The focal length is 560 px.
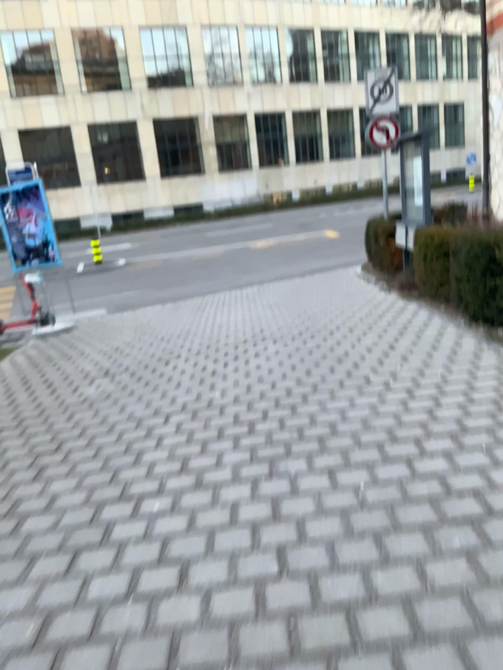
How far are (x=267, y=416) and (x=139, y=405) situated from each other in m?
1.19

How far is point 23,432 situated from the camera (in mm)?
4238

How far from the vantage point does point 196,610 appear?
2010 millimetres

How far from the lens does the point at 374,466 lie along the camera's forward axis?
9.53ft

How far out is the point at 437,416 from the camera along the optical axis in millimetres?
3426

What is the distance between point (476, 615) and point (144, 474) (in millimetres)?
1919

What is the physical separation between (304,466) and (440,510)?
790 millimetres

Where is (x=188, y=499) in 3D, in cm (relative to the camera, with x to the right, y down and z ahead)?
(-31, 87, 282)

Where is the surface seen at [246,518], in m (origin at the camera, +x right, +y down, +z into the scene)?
(-0.02, 0.88, 2.58)

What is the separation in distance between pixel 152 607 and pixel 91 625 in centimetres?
22

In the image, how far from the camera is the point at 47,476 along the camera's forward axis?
3373mm

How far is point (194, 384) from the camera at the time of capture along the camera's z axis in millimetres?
4727

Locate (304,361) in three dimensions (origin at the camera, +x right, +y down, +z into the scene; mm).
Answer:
(470, 294, 4910)

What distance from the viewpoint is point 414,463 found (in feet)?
9.43

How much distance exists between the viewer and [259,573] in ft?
7.15

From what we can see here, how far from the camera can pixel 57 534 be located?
8.84ft

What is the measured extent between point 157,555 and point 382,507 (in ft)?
3.32

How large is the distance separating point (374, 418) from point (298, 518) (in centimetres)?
117
